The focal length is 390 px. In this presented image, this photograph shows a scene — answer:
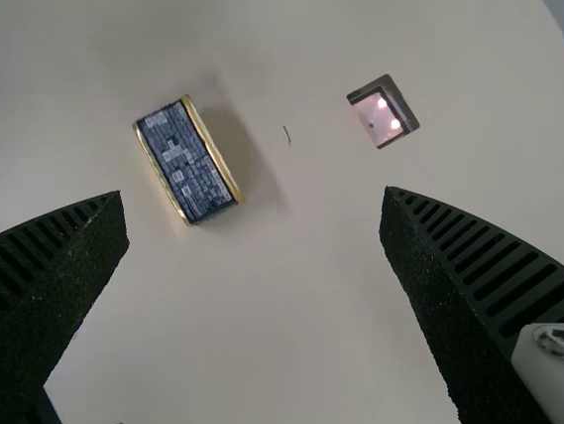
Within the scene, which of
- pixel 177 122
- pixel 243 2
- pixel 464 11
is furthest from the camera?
pixel 464 11

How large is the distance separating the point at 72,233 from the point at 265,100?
0.292 metres

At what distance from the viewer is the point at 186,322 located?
335 mm

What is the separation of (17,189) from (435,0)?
17.45 inches

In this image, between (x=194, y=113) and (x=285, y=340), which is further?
(x=285, y=340)

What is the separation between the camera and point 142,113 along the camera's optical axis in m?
0.348

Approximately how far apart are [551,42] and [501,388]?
1.580 feet

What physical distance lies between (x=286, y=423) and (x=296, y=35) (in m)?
0.357

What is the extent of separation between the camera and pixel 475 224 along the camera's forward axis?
95 millimetres

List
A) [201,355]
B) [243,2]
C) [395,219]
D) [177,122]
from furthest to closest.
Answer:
[243,2], [201,355], [177,122], [395,219]

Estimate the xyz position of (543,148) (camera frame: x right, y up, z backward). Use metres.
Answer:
(0.270, 0.065, -0.399)

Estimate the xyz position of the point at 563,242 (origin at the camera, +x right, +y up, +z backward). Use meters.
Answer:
(0.283, -0.031, -0.391)

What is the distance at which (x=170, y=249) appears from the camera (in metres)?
0.339

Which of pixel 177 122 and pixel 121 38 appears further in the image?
pixel 121 38

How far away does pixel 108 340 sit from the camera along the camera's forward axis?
0.324 m

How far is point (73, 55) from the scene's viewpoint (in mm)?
346

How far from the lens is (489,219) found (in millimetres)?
383

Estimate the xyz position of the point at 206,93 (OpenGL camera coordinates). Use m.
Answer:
(-0.070, 0.110, -0.359)

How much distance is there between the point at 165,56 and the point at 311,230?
212mm

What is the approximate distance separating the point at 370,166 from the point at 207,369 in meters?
0.235

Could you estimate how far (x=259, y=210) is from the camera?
35.3 centimetres

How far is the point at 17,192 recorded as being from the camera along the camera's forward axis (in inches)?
12.86
